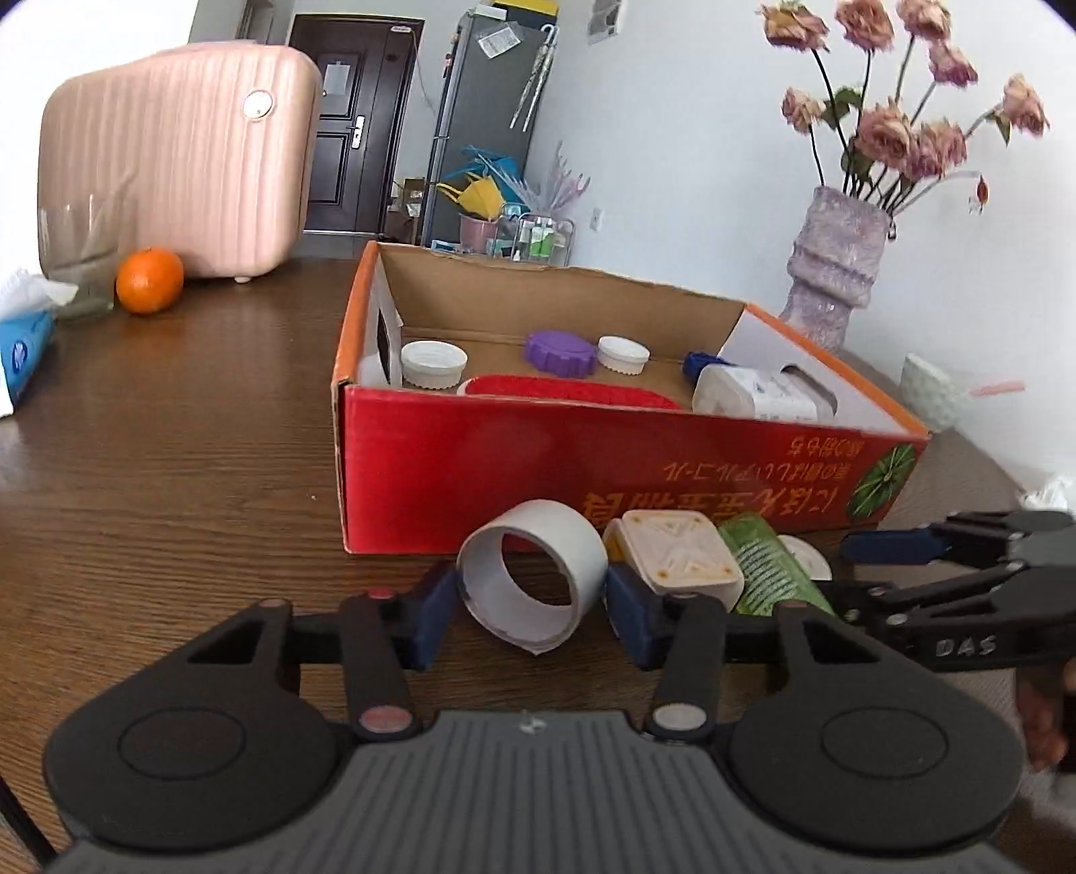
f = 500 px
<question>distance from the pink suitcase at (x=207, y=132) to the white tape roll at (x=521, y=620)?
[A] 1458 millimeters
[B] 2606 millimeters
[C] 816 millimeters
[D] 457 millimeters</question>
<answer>D</answer>
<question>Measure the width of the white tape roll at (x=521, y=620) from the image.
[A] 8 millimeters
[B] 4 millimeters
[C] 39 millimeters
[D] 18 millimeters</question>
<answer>C</answer>
